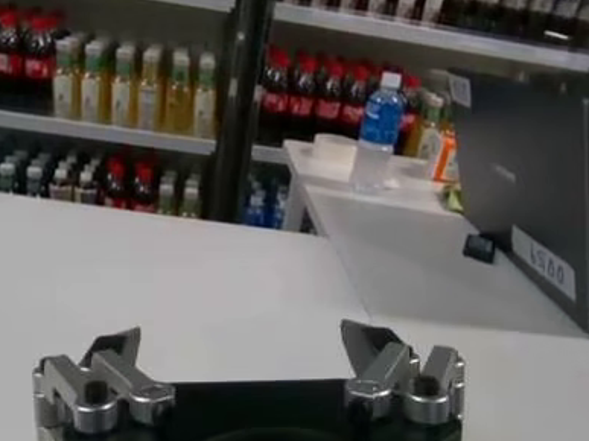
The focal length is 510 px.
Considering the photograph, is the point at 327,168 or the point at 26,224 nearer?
the point at 26,224

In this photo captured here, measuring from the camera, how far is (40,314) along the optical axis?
39.1 cm

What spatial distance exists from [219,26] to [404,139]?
0.642 m

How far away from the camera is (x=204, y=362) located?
1.266ft

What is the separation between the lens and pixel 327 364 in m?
0.422

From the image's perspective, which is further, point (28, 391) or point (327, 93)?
point (327, 93)

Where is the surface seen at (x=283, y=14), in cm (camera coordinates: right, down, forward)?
(-2.8, -49.5, 122.2)

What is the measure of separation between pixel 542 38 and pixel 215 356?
1.373 m

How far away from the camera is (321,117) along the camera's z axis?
1354 mm

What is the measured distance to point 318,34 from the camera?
1474 millimetres

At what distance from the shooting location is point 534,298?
63.3 centimetres

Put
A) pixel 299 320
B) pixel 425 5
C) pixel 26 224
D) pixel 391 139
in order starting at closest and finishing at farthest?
pixel 299 320, pixel 26 224, pixel 391 139, pixel 425 5

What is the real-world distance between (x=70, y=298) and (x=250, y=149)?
0.858 m

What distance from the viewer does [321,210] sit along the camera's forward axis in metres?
0.778

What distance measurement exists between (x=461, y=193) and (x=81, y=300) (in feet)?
2.127

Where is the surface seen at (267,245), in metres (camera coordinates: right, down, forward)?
(-0.034, 0.030, 0.609)

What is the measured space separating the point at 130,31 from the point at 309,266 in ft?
3.927

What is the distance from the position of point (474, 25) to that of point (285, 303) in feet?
3.763

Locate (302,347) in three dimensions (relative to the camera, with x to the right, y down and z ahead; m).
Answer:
(0.006, 0.109, 0.436)

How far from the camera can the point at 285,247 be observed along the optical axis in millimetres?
616

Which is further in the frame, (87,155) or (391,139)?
(87,155)

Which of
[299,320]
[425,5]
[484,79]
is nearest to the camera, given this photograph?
[299,320]

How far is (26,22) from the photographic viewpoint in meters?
1.167
